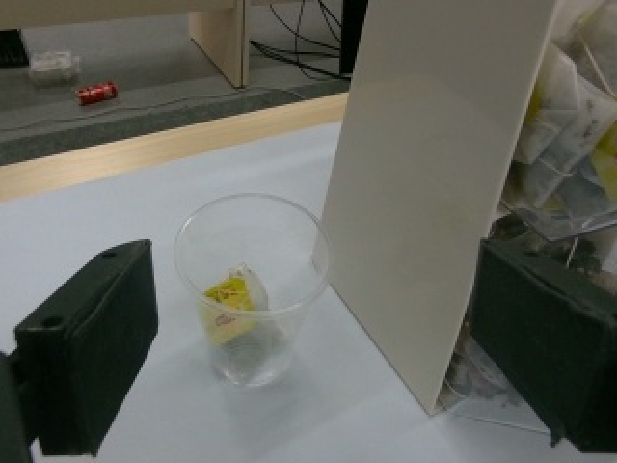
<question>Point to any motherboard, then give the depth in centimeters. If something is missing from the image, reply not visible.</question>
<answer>not visible</answer>
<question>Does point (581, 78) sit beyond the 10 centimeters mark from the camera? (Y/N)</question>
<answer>Y</answer>
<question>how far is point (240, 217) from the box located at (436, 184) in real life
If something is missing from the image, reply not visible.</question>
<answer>approximately 9.4 centimeters</answer>
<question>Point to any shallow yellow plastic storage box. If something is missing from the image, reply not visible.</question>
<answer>not visible</answer>
